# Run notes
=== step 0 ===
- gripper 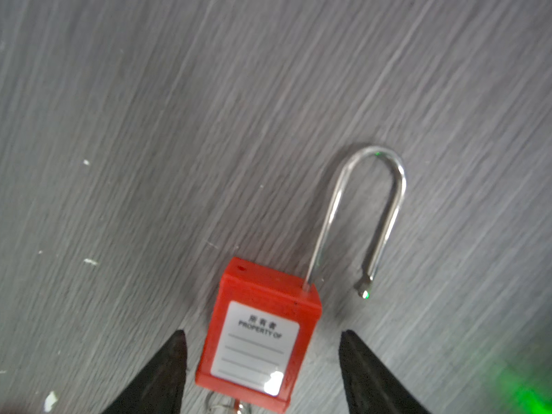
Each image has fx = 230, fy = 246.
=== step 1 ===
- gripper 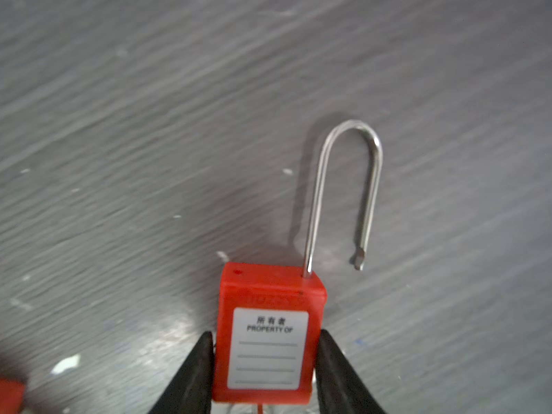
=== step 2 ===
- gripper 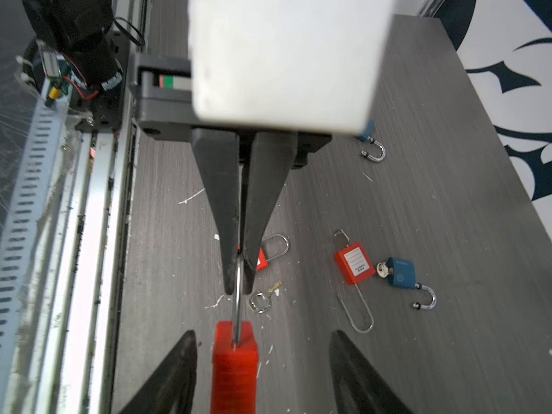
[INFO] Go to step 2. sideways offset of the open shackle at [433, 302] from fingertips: 9.8in to the right
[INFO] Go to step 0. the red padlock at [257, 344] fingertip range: 0.3in
